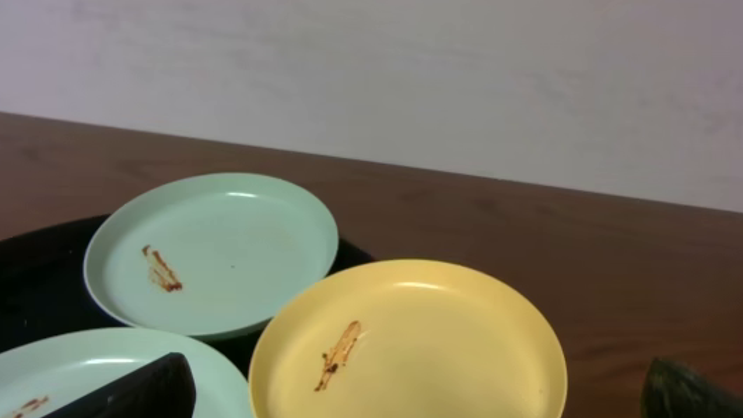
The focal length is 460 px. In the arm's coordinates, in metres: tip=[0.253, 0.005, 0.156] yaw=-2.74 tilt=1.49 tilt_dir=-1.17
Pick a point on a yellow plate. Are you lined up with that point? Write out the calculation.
Yellow plate: at (435, 411)
Where the gripper would land if it went straight down: below the image
Offset right in the image ≈ 0.025 m
Offset up in the image ≈ 0.116 m
Image right, in the arm's axes = (cos(yaw), sin(yaw)) = (cos(-2.74), sin(-2.74)) = (-0.920, -0.391)
Image up, in the arm's axes = (-sin(yaw), cos(yaw)) = (0.391, -0.920)
Move = offset right × image right + offset up × image up = 0.025 × (-0.920, -0.391) + 0.116 × (0.391, -0.920) = (0.022, -0.116) m
New position = tip + move = (0.253, 0.005) + (0.022, -0.116) = (0.275, -0.111) m
Length of the move = √(0.022² + (-0.116)²) = 0.118 m
Lined up (within 0.02 m)? 0.118 ≥ 0.02, so no
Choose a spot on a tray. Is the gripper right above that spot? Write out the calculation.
Tray: at (31, 304)
Where the gripper would land if it went straight down: below the image
Offset right in the image ≈ -0.253 m
Offset up in the image ≈ 0.178 m
Image right, in the arm's axes = (cos(yaw), sin(yaw)) = (cos(-2.74), sin(-2.74)) = (-0.920, -0.391)
Image up, in the arm's axes = (-sin(yaw), cos(yaw)) = (0.391, -0.920)
Move = offset right × image right + offset up × image up = -0.253 × (-0.920, -0.391) + 0.178 × (0.391, -0.920) = (0.302, -0.065) m
New position = tip + move = (0.253, 0.005) + (0.302, -0.065) = (0.555, -0.060) m
Length of the move = √(0.302² + (-0.065)²) = 0.309 m
Lined up (within 0.02 m)? 0.309 ≥ 0.02, so no
